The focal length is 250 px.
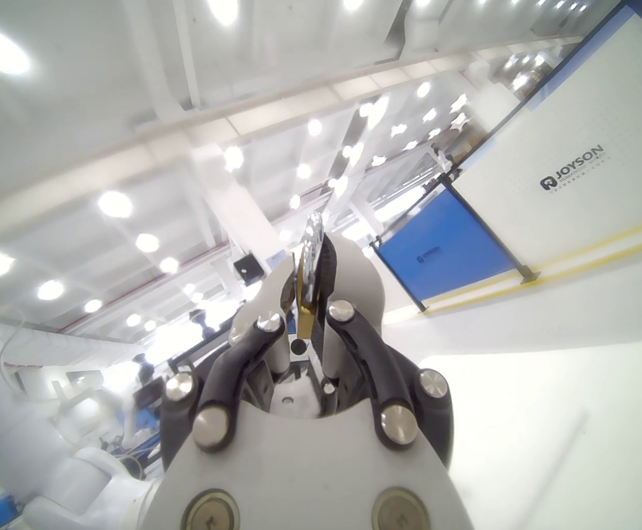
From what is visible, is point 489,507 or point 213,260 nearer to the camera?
point 489,507

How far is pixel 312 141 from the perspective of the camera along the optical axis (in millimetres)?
4042

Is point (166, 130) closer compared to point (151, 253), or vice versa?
point (166, 130)

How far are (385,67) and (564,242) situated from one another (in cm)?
363.2

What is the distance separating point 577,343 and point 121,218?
4604 mm

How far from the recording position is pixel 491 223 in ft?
7.095

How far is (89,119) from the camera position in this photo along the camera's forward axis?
2.268m

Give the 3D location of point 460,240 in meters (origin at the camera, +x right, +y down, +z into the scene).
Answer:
(1.384, -0.246, 2.499)

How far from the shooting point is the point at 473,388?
0.443 m

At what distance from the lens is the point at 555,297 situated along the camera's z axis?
163.7 centimetres

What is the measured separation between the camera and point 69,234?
9.546ft

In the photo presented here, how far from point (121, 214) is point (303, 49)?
3.201 metres

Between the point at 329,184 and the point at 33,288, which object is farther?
the point at 329,184

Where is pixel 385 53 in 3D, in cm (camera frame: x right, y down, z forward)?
(103.3, -337.1, 375.6)

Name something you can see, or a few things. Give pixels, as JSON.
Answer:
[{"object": "lock", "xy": [305, 311]}]

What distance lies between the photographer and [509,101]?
4.412 metres

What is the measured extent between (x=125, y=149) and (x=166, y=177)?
1.988 ft

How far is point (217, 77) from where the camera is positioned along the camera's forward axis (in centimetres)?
271.8
